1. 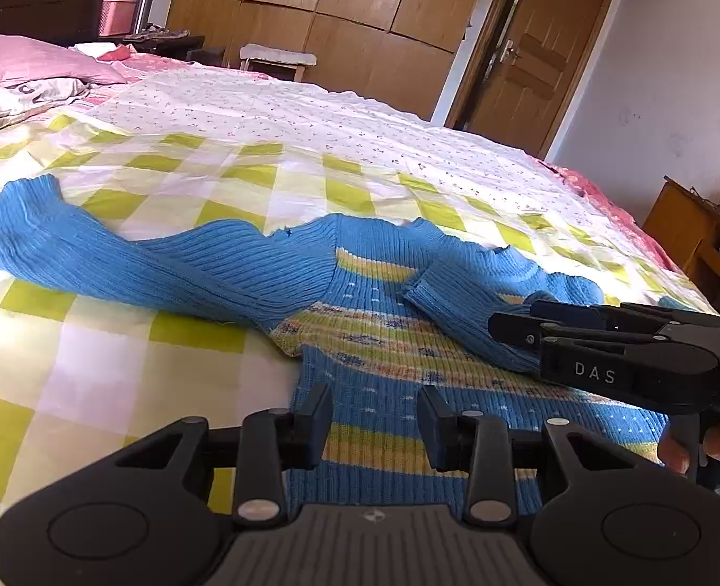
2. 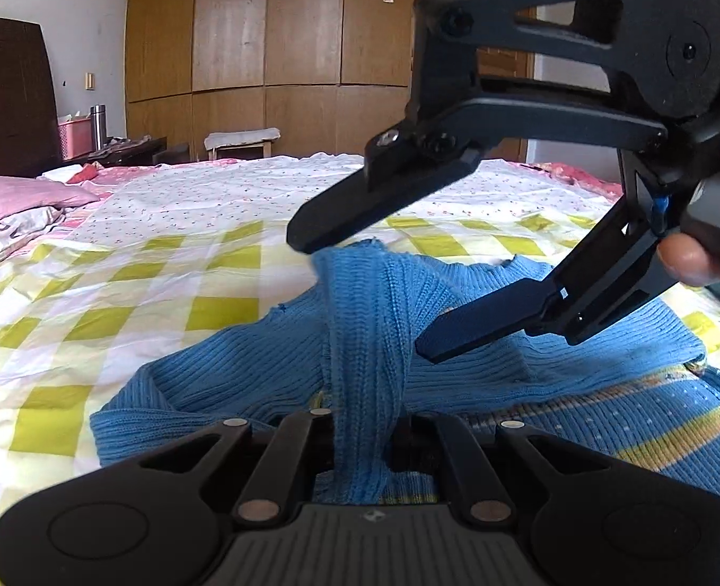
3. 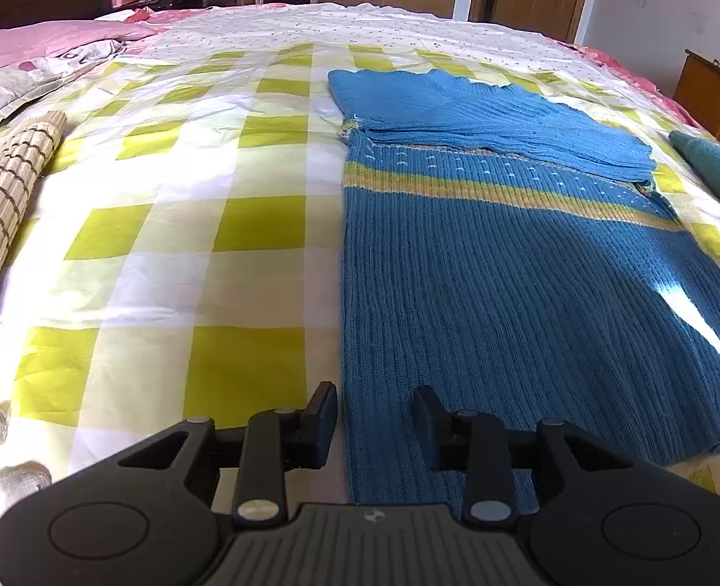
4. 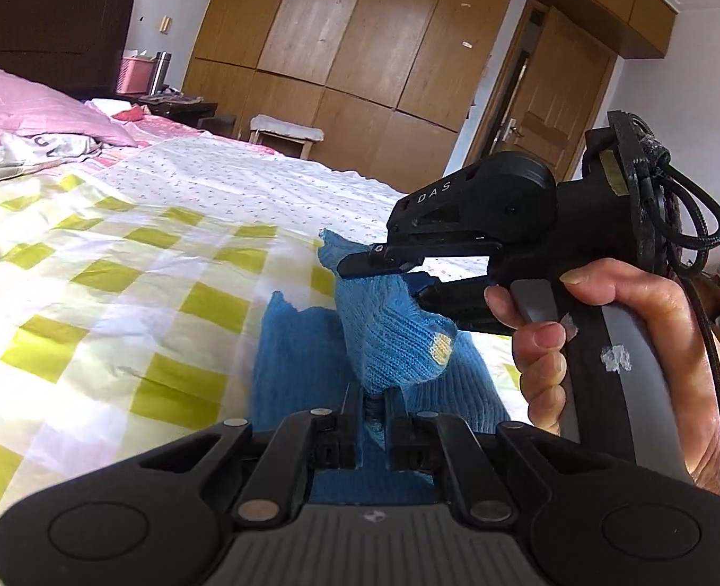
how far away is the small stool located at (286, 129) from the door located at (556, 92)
208.9 centimeters
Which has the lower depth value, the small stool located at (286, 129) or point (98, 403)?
point (98, 403)
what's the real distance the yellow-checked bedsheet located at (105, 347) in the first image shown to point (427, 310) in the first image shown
21.8 centimeters
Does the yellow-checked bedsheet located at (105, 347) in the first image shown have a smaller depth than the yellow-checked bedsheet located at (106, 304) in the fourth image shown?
yes
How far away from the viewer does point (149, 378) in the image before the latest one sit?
16.7 centimeters
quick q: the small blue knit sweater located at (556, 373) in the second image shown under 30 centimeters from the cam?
yes
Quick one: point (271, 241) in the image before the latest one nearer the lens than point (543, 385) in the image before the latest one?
no
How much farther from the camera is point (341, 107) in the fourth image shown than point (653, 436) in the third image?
196.7 centimeters
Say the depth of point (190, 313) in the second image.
29.6 centimeters
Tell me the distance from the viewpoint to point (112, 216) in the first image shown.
27.3 centimeters
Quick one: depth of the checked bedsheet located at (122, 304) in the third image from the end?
31.4 centimeters
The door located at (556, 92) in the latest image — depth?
248.4 centimeters
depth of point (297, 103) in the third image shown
35.6 centimeters
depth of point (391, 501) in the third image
13.8 centimeters
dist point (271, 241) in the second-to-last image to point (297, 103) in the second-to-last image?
19.7 centimeters
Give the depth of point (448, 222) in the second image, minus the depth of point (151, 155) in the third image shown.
28.7 centimeters
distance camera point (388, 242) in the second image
46.8 centimeters
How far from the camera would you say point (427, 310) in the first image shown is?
28.8 centimeters
